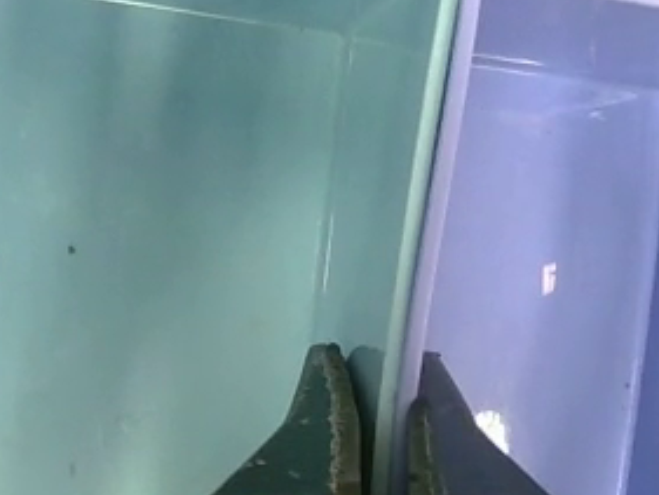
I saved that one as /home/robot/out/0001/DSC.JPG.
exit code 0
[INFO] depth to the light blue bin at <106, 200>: 18cm.
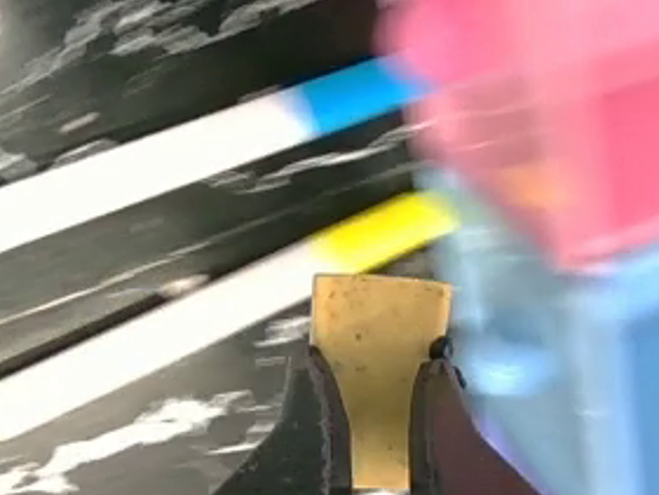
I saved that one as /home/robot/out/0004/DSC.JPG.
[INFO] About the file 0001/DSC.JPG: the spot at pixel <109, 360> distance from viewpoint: 18cm.
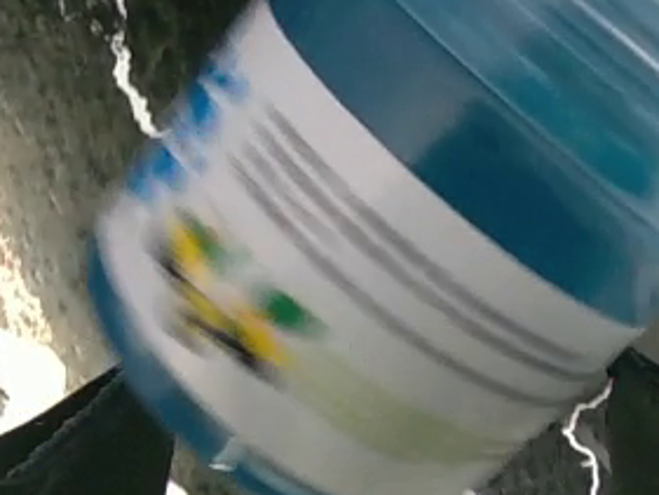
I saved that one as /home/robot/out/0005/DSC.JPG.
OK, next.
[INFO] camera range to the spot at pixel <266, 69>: 10cm.
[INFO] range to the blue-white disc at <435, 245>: 9cm.
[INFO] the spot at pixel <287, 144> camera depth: 10cm.
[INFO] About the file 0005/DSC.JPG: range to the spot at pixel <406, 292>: 10cm.
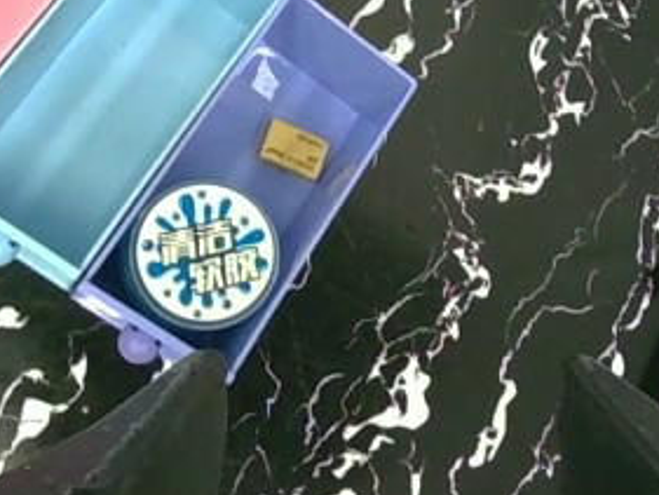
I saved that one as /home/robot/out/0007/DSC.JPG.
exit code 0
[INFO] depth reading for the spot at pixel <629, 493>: 10cm.
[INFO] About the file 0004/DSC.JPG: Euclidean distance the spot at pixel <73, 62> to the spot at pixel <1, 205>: 3cm.
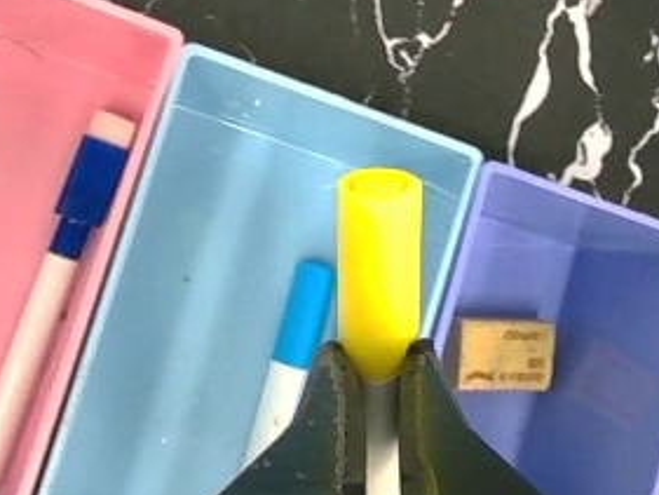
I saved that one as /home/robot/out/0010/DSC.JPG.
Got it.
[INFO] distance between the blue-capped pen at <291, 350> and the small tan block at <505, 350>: 7cm.
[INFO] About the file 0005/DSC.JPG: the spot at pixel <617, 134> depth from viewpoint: 9cm.
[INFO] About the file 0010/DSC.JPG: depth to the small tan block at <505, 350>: 28cm.
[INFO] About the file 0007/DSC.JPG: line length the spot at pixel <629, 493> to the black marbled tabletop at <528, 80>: 46cm.
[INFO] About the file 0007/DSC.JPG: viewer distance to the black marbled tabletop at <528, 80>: 54cm.
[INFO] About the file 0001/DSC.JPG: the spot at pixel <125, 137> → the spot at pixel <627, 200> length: 11cm.
